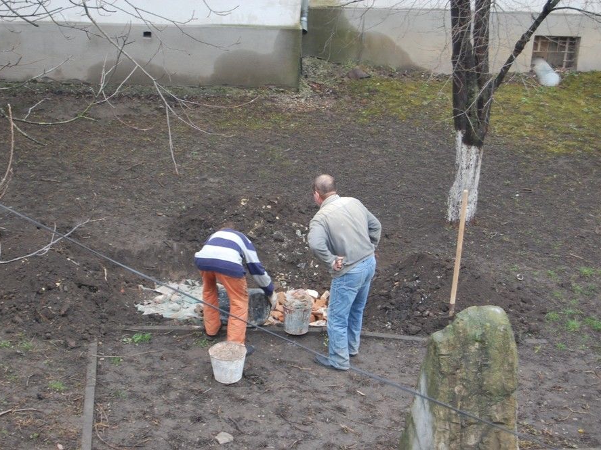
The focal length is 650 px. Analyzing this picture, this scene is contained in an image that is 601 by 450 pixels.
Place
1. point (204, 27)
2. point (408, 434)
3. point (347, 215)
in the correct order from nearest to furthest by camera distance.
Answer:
point (408, 434) → point (347, 215) → point (204, 27)

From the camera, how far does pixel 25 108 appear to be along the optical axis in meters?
11.4

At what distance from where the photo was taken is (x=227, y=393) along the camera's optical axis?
588 cm

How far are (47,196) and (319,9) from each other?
6918 millimetres

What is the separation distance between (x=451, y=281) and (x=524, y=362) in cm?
126

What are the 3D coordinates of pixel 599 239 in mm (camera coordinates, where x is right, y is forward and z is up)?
(4043, 8907, -202)

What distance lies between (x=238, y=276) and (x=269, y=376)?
3.28 ft

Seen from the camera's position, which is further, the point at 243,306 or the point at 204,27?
the point at 204,27

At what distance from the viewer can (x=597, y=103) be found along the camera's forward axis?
1251cm

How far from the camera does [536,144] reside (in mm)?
11259

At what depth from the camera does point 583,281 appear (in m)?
7.98

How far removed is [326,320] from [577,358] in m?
2.54

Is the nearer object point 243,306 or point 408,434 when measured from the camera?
point 408,434

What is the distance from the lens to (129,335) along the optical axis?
6810 millimetres

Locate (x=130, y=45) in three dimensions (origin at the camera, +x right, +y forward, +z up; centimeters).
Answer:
(-316, 1210, 334)

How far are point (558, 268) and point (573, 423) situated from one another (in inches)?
121

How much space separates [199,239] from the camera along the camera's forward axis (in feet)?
28.2

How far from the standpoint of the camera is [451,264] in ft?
25.0

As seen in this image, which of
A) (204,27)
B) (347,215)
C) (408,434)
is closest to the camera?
(408,434)

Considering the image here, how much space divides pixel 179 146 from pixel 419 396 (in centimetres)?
723

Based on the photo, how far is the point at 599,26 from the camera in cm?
1301

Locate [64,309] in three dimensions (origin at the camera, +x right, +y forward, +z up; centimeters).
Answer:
(-247, 677, -88)

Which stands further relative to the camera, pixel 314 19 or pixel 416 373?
pixel 314 19
